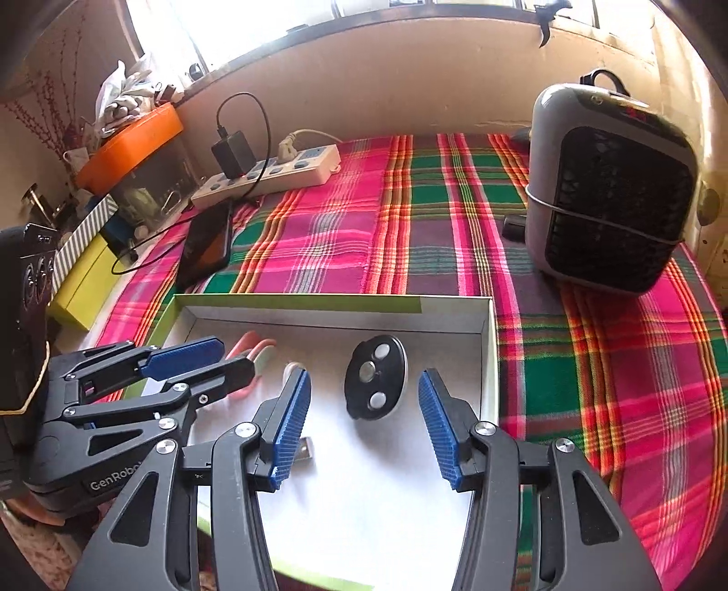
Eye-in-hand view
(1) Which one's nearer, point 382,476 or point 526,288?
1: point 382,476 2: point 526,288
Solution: 1
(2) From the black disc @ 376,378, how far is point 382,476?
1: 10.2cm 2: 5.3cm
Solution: 2
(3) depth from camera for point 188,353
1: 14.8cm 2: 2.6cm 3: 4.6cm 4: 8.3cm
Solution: 1
